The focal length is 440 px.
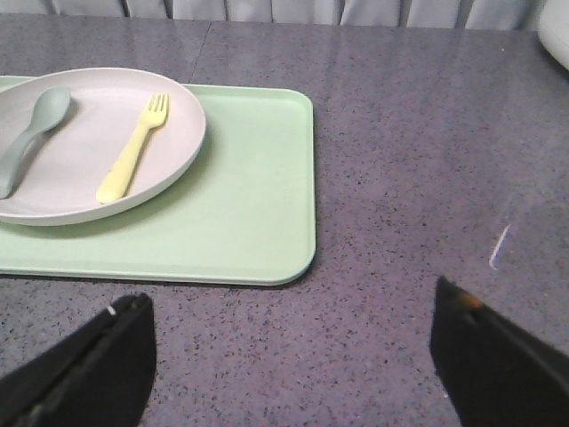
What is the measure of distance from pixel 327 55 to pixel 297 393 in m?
0.45

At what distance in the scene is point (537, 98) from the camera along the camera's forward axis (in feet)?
1.68

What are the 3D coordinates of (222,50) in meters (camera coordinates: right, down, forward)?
(-0.079, -0.204, 0.587)

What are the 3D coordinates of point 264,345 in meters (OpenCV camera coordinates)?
(-0.011, 0.092, 0.282)

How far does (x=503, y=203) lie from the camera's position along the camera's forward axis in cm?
38.2

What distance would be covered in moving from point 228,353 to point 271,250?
8.7 centimetres

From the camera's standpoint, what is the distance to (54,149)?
16.55 inches

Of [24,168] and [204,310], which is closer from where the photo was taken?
[204,310]

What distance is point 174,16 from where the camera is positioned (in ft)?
2.18

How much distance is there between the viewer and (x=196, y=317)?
0.30 metres

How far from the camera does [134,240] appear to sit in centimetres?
34.2

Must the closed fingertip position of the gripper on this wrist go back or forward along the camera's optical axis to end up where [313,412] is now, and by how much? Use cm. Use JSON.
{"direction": "forward", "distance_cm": 13.7}

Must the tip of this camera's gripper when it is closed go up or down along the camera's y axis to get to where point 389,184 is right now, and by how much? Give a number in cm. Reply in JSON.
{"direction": "up", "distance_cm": 4.9}

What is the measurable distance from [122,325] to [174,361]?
0.19 m

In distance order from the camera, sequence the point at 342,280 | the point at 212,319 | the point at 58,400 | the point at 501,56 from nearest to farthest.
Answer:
the point at 58,400 < the point at 212,319 < the point at 342,280 < the point at 501,56

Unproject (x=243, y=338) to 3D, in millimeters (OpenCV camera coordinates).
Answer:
(-25, 88, 286)

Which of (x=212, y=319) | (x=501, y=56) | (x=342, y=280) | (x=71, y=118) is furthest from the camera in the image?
(x=501, y=56)

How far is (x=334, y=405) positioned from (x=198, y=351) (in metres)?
0.09

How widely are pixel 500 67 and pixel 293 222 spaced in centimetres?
39.1

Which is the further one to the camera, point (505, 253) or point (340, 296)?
point (505, 253)

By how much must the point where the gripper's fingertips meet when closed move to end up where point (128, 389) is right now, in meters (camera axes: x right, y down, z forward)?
(-0.038, 0.010, -0.017)

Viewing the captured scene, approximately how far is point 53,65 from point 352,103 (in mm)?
370

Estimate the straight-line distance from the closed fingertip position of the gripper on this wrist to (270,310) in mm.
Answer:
189

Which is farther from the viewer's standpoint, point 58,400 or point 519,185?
point 519,185

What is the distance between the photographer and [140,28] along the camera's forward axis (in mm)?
628

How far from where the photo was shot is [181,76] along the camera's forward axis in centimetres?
53.3

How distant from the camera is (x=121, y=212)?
0.35 meters
